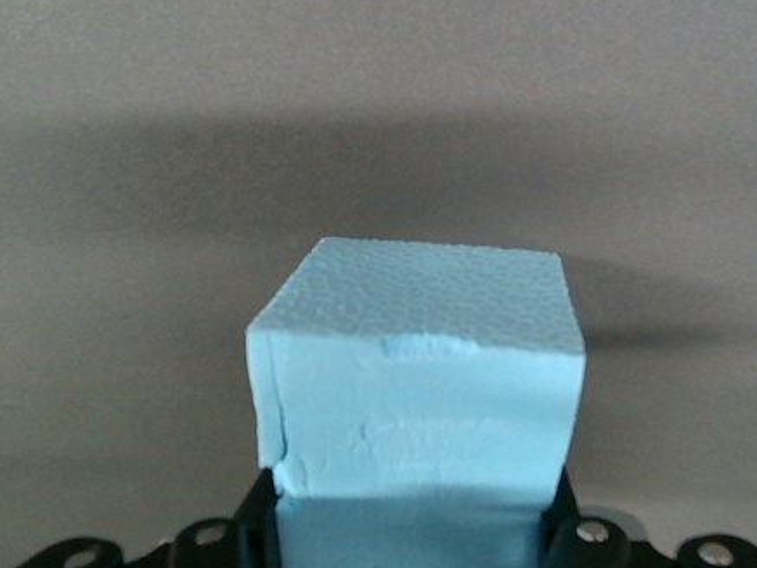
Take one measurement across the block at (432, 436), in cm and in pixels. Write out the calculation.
True size ≈ 5.5 cm
Opposite edges: (259, 424), (567, 446)
Size in pixels = √((567 − 259)² + (446 − 424)²) = 309 px
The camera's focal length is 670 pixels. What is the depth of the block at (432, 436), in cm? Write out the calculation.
Distance from the camera = focal length × true size ÷ size in pixels = 670 × 5.5 ÷ 309 = 11.9 cm
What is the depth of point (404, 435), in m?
0.118
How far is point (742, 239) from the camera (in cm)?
15.7
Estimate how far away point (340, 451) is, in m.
0.120
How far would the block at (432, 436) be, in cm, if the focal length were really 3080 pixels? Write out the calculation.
Distance from the camera = focal length × true size ÷ size in pixels = 3080 × 5.5 ÷ 309 = 54.8 cm
